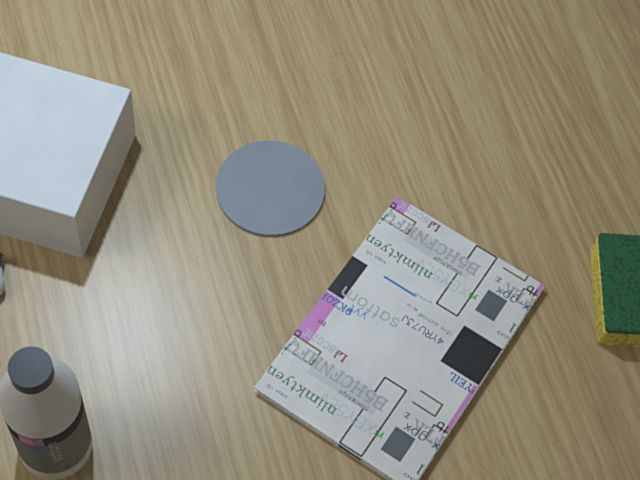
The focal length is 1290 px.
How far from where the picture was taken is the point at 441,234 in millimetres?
1114

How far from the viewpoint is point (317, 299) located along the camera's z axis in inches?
42.78

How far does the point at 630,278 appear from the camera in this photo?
108.1 centimetres

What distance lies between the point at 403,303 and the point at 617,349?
0.607 ft

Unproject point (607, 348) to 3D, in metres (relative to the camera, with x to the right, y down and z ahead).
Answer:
(0.242, 0.092, 1.085)

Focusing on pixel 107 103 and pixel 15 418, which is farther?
pixel 107 103

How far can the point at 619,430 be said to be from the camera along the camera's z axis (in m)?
1.051

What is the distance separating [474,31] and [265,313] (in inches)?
14.17

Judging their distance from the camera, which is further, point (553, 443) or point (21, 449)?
point (553, 443)

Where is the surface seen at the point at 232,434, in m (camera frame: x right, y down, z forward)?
(-0.070, 0.155, 1.025)

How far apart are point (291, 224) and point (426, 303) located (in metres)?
0.136

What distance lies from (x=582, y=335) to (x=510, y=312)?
0.213ft

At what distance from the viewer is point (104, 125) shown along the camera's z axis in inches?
42.00

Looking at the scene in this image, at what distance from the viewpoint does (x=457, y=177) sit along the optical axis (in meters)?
1.153

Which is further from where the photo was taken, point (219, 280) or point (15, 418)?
point (219, 280)

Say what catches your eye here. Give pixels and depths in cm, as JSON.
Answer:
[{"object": "coaster", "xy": [270, 188], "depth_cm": 112.9}]

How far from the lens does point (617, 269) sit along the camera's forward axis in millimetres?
1085

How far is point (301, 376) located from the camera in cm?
104.3
